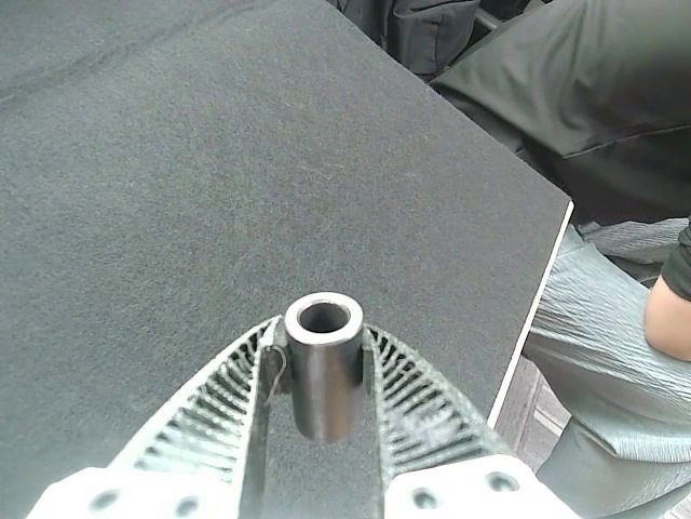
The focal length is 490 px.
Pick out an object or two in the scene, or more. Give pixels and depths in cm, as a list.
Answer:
- upright dark sleeve (324, 380): 12.4 cm

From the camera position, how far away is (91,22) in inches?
12.73

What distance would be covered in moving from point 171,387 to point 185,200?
0.11m

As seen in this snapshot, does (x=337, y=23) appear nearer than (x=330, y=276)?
No

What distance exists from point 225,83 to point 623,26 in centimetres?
44.0

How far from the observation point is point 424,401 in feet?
0.33

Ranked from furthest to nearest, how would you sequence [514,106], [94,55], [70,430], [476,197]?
[514,106]
[476,197]
[94,55]
[70,430]

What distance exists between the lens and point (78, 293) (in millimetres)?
228

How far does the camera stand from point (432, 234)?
1.105ft

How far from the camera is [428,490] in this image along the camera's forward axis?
0.249 ft

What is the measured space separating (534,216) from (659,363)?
10.17 inches

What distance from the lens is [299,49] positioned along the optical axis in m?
0.40

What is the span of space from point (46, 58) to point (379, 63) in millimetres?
256

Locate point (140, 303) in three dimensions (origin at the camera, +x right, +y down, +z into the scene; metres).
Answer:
(-0.095, 0.025, 0.236)

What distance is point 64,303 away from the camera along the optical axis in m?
0.22

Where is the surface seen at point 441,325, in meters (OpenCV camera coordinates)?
(0.062, 0.045, 0.298)

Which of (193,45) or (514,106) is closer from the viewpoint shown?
(193,45)

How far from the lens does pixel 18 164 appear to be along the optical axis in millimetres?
250
